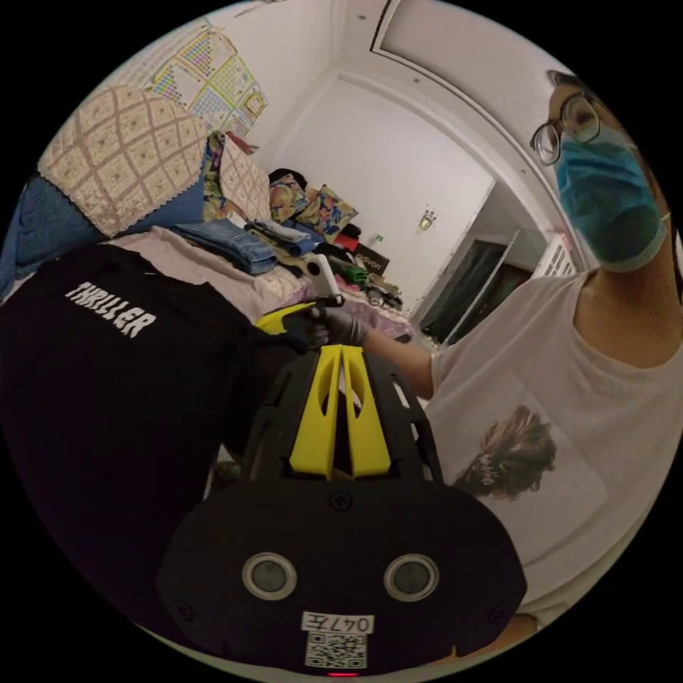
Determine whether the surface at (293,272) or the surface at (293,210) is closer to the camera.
The surface at (293,272) is closer.
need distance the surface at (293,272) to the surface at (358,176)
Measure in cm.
245 centimeters or so.
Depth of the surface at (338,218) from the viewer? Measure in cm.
It's roughly 248 centimeters from the lens.
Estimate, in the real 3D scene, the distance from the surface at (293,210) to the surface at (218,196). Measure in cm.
About 141 centimeters, straight-line.
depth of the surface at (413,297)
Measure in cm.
It's roughly 349 centimeters from the lens.
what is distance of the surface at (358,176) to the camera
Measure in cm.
242 centimeters from the camera.
